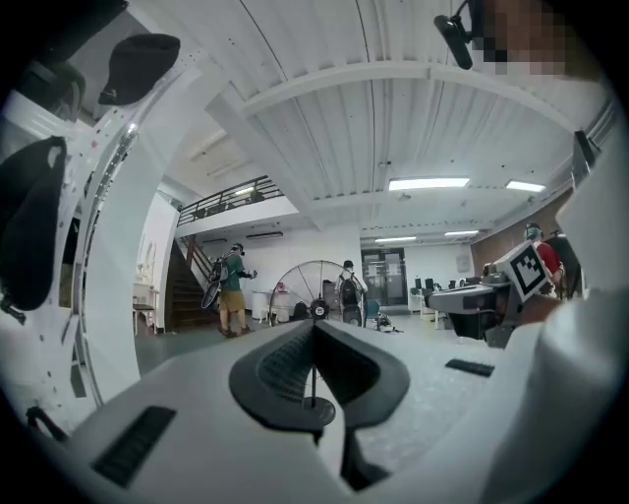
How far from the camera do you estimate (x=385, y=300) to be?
16.631ft

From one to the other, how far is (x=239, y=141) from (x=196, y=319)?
128.39 inches

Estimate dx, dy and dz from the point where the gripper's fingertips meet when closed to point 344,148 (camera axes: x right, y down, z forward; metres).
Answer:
(0.411, -1.319, 1.531)

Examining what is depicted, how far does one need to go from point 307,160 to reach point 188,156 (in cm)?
630.7

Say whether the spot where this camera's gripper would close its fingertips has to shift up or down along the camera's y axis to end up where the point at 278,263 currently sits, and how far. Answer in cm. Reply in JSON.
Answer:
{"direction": "down", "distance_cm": 38.8}

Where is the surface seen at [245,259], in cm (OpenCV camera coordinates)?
(-218.7, 37.0, 464.9)

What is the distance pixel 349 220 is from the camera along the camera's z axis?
3801 mm

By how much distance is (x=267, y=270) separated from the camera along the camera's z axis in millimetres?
4309

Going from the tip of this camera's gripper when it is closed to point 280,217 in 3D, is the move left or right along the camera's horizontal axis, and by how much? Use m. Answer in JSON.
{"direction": "left", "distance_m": 0.682}

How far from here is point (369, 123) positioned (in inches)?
49.99

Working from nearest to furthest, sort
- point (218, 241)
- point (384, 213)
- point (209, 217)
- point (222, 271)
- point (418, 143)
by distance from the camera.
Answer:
point (418, 143)
point (222, 271)
point (384, 213)
point (209, 217)
point (218, 241)

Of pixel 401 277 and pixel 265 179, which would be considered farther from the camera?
pixel 401 277

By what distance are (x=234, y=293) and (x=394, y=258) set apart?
17.843ft

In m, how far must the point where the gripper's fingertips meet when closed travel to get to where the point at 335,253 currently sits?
3.755

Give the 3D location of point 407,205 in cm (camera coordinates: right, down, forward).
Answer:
(216.4, -97.0, 292.9)

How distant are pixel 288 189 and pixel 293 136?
0.809 metres

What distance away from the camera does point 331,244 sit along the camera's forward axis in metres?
3.892

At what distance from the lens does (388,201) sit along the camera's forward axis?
8.012 ft

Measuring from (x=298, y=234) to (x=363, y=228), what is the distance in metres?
1.976

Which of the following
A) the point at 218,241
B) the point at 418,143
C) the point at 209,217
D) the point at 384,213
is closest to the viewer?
the point at 418,143

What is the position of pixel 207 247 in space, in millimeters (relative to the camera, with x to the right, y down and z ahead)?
(-4198, -25, 5303)

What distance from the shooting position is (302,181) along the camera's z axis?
231.8 centimetres

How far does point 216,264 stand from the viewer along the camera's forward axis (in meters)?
2.275

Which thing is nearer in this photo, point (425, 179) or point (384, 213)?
point (425, 179)

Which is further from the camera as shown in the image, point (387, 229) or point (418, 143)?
point (387, 229)

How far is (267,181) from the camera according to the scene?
12.077ft

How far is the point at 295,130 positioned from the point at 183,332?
346.2 centimetres
